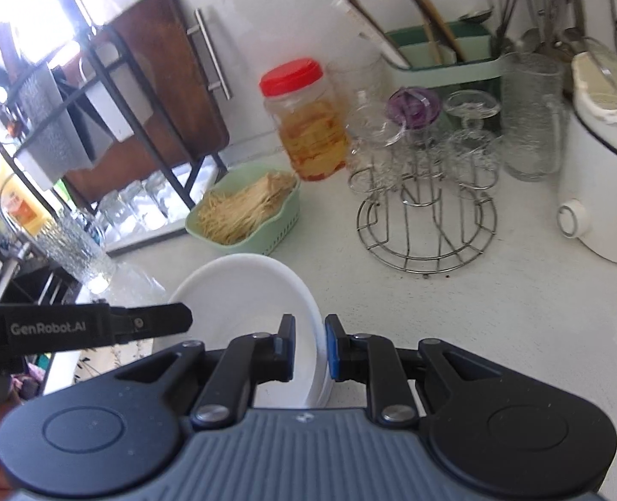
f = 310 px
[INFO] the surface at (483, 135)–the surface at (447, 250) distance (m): 0.131
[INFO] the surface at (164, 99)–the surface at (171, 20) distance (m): 0.129
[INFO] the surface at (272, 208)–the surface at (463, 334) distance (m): 0.238
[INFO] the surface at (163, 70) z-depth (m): 0.387
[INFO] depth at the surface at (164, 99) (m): 0.417
